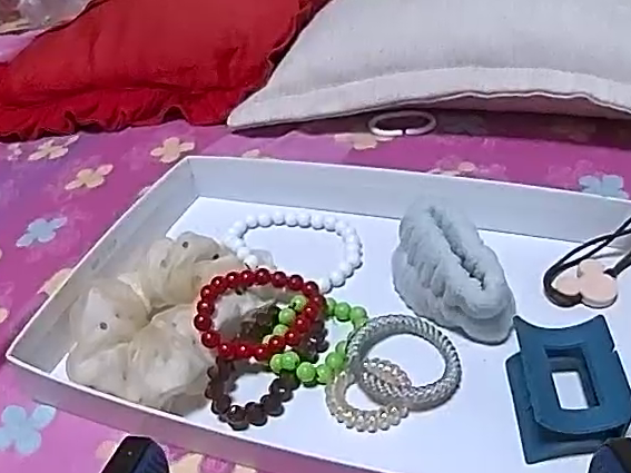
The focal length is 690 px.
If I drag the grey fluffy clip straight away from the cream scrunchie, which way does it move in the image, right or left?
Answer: right
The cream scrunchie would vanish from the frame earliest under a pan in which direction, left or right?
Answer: right
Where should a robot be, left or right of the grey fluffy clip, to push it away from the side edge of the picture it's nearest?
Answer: right
